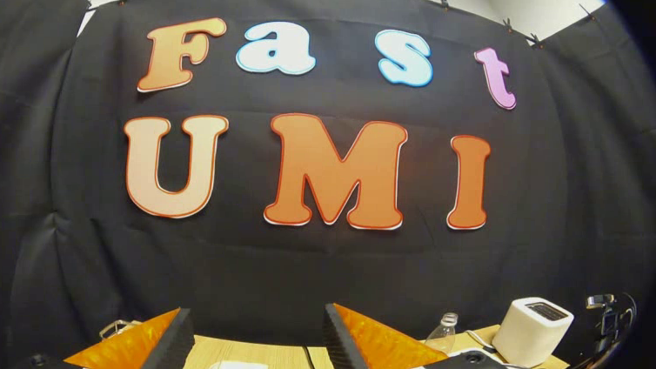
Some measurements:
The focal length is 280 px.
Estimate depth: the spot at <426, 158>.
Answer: 70.4 centimeters
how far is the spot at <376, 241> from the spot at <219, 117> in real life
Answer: 53.6 centimeters
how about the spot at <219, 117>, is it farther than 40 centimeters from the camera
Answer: yes
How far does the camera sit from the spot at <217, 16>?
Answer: 67.0 centimeters
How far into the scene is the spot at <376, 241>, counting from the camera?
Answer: 69.3 centimeters
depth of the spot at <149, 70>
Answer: 63.4 centimeters
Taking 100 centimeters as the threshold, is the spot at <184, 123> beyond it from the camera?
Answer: no
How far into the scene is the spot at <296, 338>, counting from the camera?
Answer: 67.7 centimeters
